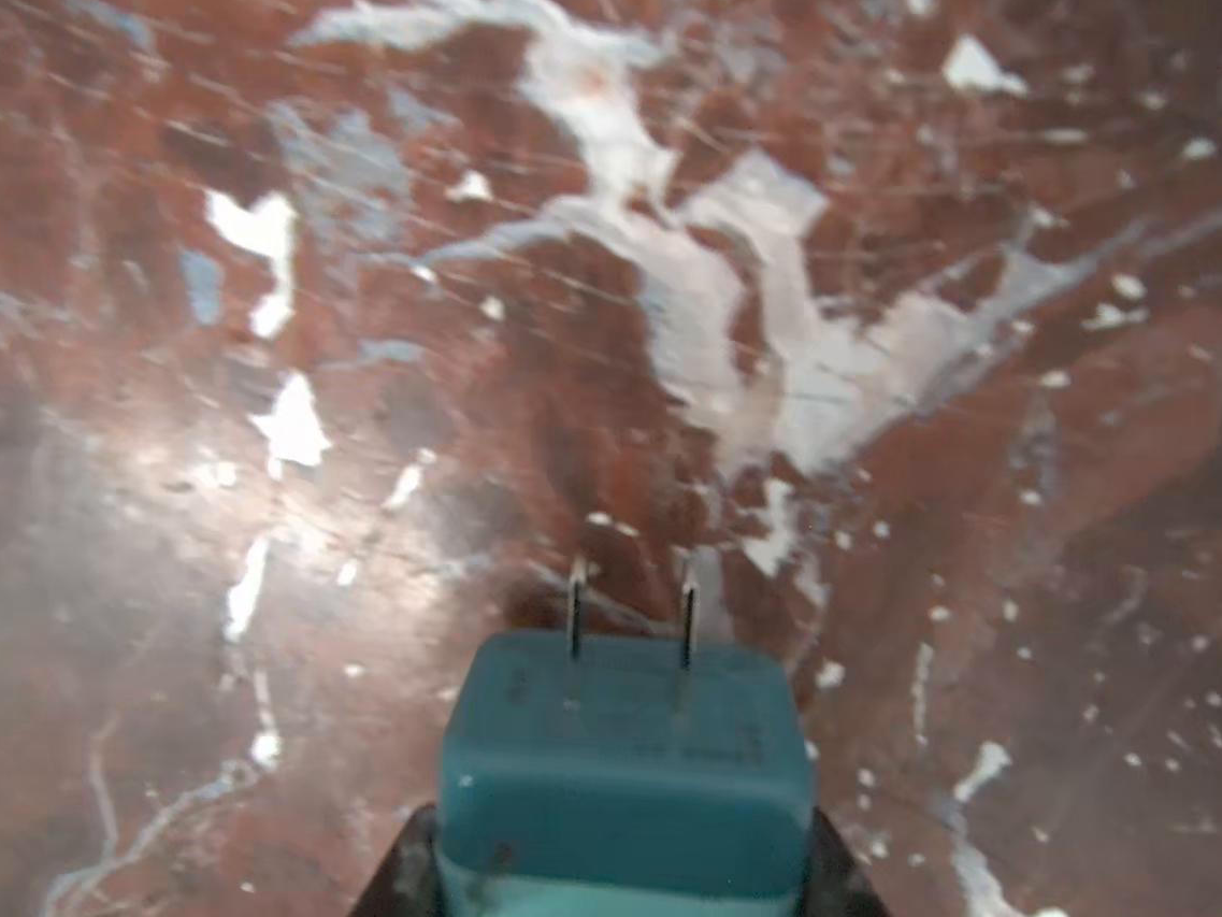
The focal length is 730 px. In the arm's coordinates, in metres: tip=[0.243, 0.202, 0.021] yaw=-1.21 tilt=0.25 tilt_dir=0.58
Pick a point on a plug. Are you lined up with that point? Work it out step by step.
Plug: at (620, 757)
Spot straight below the gripper: (596, 839)
Offset right in the picture ≈ 0.003 m
Offset up in the picture ≈ 0.020 m
Picture right, in the arm's axes = (cos(yaw), sin(yaw)) = (cos(-1.21), sin(-1.21)) = (0.353, -0.936)
Picture up, in the arm's axes = (-sin(yaw), cos(yaw)) = (0.936, 0.353)
Move = offset right * picture right + offset up * picture up = 0.003 * (0.353, -0.936) + 0.020 * (0.936, 0.353) = (0.020, 0.004) m
New position = tip + move = (0.243, 0.202) + (0.020, 0.004) = (0.263, 0.206) m
Distance to move = sqrt(0.020^2 + 0.004^2) = 0.02040 m
Lined up (within 0.02 m)? 0.02040 >= 0.02, so no
